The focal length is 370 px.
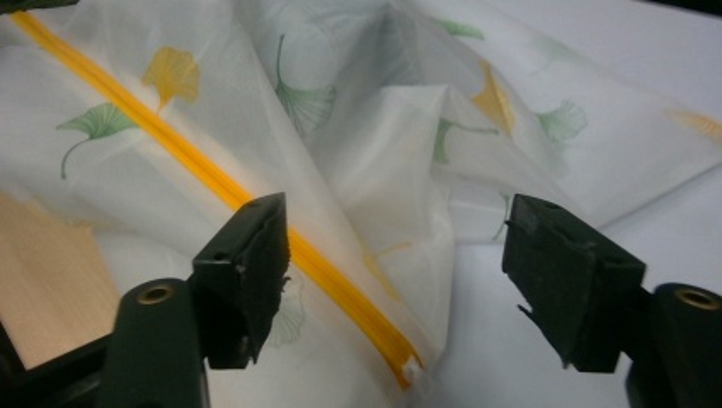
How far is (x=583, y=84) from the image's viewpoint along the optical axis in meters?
0.29

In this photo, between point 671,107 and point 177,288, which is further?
point 671,107

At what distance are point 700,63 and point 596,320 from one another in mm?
354

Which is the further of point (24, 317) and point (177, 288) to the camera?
point (24, 317)

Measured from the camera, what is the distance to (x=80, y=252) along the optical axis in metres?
0.25

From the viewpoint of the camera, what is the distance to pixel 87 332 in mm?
219

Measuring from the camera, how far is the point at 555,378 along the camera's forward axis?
170 millimetres

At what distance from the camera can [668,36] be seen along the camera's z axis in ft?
1.06

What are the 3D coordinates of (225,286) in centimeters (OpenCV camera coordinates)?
(-2.6, 1.6, 7.1)

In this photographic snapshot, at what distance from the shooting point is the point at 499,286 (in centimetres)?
19.8

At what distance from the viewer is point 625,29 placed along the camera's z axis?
33.6 cm

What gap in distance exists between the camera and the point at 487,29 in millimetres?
352

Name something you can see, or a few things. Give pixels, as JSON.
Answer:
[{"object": "zipper", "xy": [205, 179]}]

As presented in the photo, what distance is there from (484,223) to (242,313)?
17.9cm

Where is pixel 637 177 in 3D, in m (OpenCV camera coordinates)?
(0.178, -0.018, 0.235)

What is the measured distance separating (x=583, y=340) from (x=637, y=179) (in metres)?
0.21
